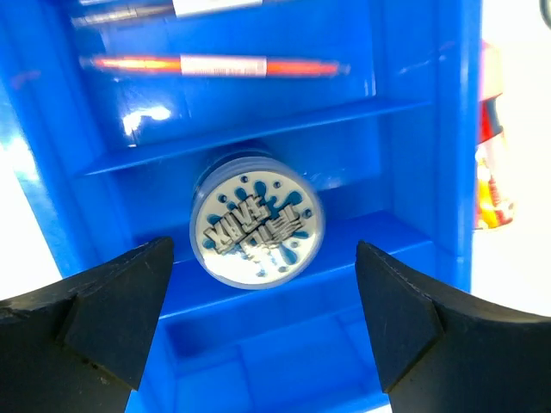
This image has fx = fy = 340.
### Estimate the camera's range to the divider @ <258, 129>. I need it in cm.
18.8 cm

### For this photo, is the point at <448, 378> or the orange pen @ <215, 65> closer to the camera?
The point at <448, 378>

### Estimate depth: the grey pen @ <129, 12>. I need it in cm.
18.1 cm

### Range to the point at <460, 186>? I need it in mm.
178 mm

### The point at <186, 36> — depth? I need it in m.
0.191 m

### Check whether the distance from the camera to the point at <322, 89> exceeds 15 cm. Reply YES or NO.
YES

